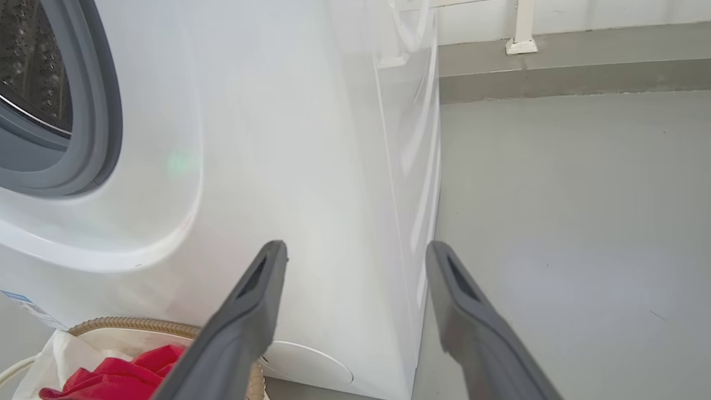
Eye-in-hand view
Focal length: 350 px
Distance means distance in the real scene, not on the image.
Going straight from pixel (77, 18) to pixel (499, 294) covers 527 millimeters.
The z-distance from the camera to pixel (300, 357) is 355 millimeters.
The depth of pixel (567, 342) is 429 millimeters.
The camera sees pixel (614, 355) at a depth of 406 millimeters.
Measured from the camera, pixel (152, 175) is 255 millimeters away.
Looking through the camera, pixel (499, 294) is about 499 millimeters away.
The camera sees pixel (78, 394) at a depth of 290 millimeters.
